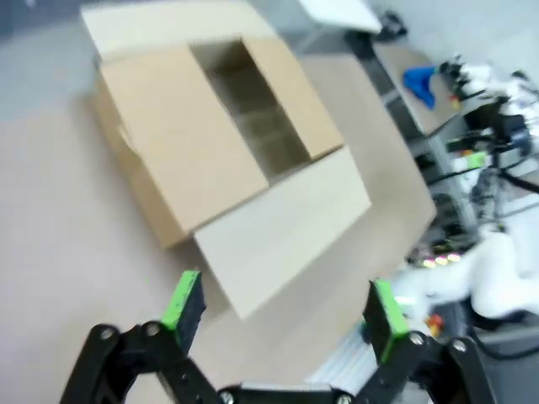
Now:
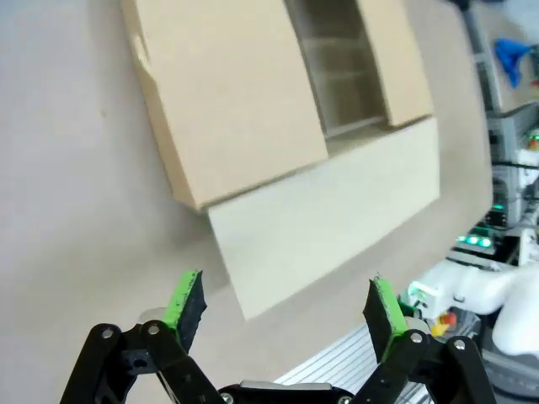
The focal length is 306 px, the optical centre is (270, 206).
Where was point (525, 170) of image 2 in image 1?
[464, 175]
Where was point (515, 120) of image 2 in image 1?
[442, 137]
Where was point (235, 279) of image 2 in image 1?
[224, 285]
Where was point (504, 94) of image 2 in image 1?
[423, 119]
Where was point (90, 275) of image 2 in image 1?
[106, 320]
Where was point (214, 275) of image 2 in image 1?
[207, 307]
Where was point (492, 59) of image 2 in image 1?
[403, 91]
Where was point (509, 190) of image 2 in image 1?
[456, 199]
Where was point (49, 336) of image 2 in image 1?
hidden
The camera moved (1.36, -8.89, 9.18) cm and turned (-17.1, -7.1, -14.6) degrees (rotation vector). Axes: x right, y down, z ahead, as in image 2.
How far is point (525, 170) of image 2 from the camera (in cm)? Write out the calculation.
Match in image 1: (464, 175)
Lens distortion: too large to triangulate
Depth ≈ 120.2 cm
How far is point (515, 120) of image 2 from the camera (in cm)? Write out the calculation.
Match in image 1: (442, 137)
Lens distortion: too large to triangulate
Depth ≈ 120.3 cm
